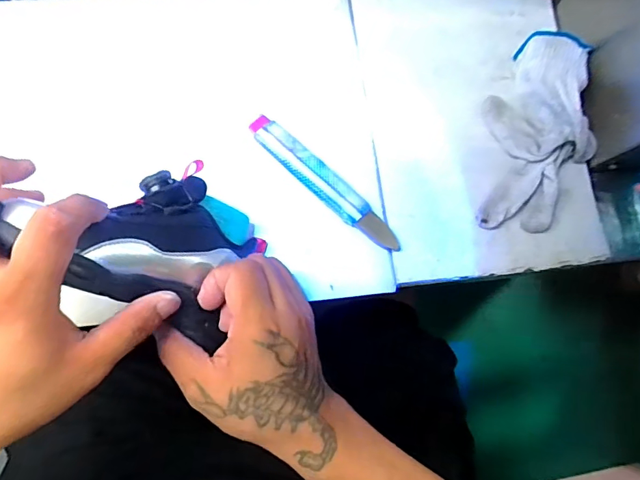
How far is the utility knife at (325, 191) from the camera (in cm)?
39.5
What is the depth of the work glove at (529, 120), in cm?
40.0
